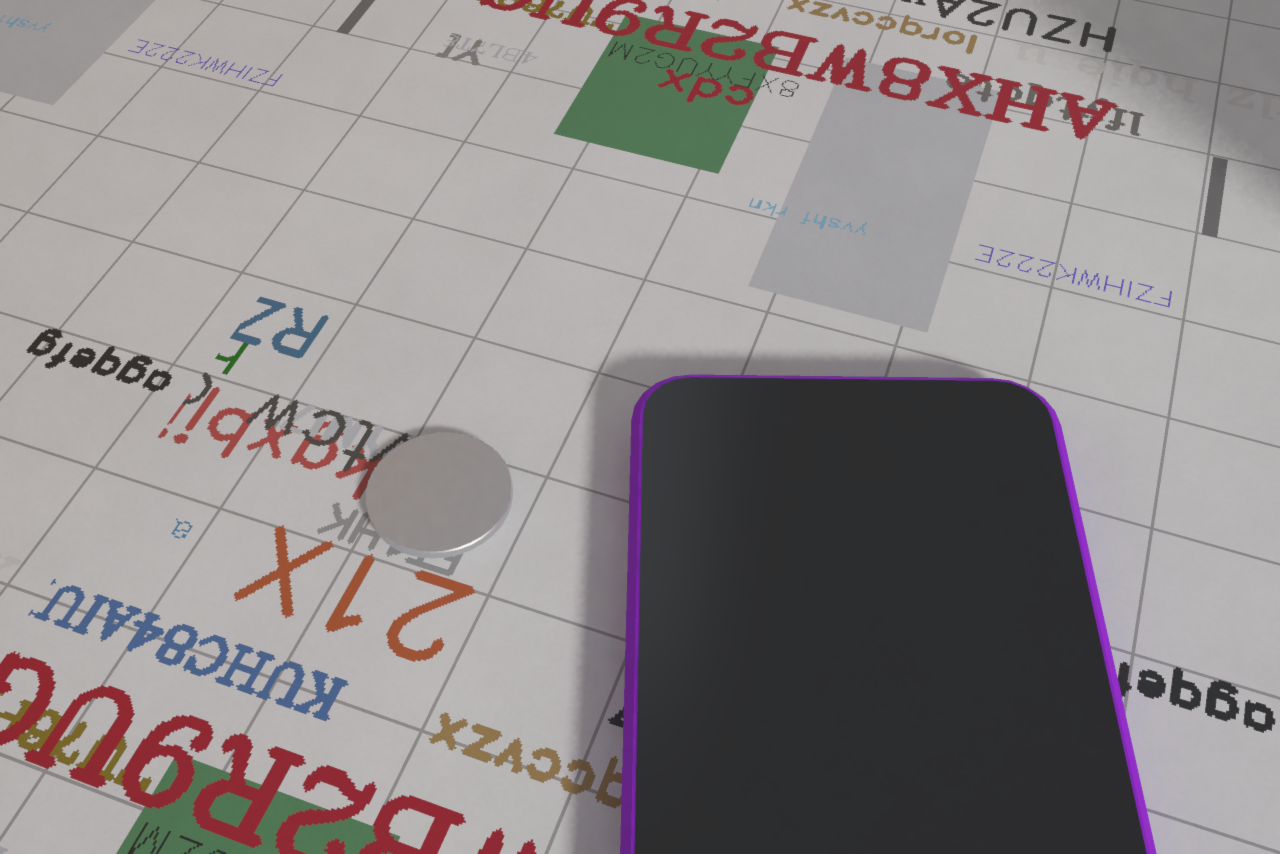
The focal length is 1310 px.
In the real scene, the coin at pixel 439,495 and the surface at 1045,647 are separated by 10 cm, point to point.
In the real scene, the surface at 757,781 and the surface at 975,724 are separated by 3 cm, point to point.
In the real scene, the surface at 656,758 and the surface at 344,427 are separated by 9 cm, point to point.
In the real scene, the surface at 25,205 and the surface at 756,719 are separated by 18 cm, point to point.
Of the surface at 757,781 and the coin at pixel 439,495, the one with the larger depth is the coin at pixel 439,495.
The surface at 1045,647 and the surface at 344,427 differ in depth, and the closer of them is the surface at 1045,647.
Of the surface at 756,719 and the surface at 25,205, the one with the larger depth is the surface at 25,205.
